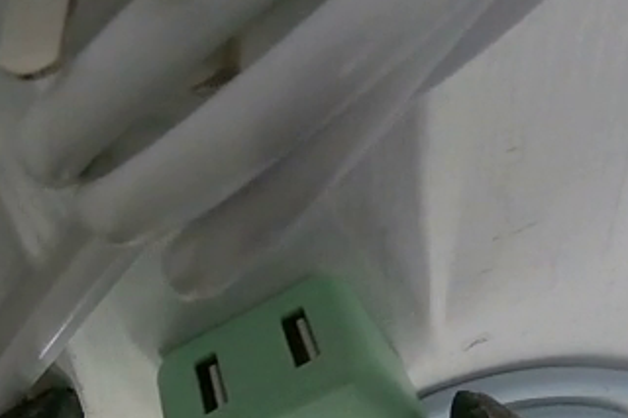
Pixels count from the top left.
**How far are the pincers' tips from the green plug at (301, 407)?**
24 mm

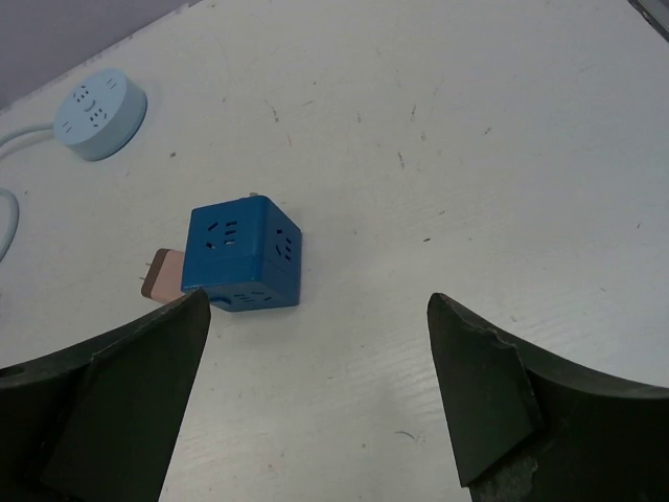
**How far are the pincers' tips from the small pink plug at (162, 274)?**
203 mm

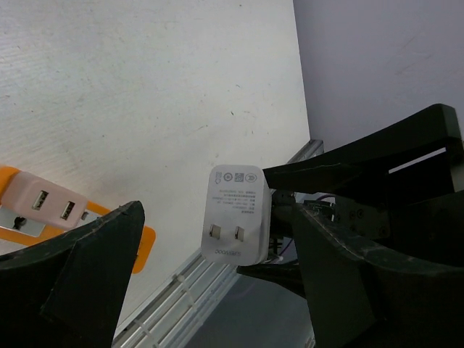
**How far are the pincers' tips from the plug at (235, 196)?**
14 mm

